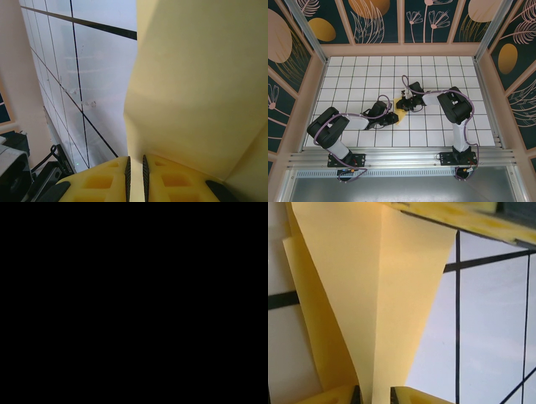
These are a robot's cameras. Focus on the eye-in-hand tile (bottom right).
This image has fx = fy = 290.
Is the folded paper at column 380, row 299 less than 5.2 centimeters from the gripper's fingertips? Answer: yes
